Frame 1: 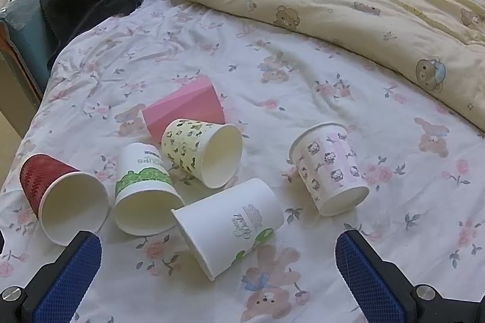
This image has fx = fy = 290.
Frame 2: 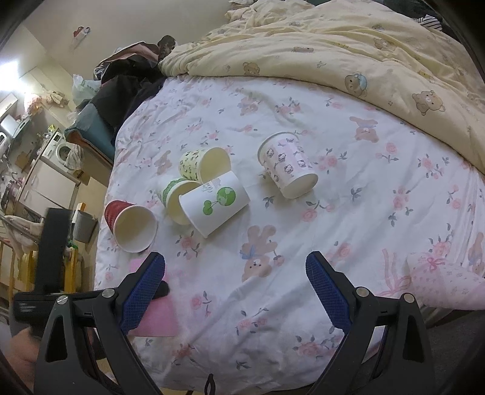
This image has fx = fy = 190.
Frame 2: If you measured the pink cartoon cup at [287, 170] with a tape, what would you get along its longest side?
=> approximately 9.0cm
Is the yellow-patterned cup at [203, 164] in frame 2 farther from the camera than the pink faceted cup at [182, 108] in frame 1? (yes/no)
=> no
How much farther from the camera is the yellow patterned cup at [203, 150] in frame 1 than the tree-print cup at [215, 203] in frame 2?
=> 4.6cm
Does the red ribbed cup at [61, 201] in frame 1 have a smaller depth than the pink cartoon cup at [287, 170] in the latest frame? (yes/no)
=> no
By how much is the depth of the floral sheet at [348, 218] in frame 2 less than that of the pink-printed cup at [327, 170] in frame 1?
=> 4.0cm
